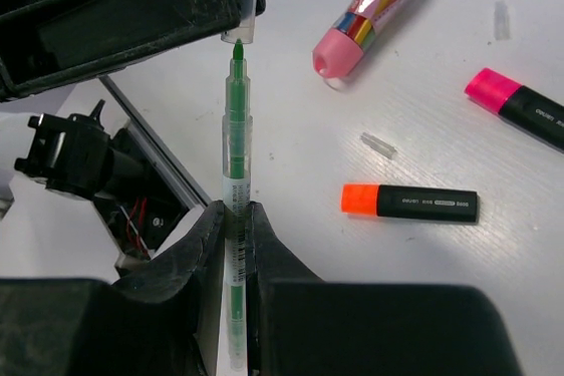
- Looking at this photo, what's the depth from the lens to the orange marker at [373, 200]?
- 12.9 inches
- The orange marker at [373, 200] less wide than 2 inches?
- yes
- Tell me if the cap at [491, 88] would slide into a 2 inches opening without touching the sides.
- yes
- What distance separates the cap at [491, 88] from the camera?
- 11.9 inches
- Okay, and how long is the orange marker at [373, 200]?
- 4.0 inches
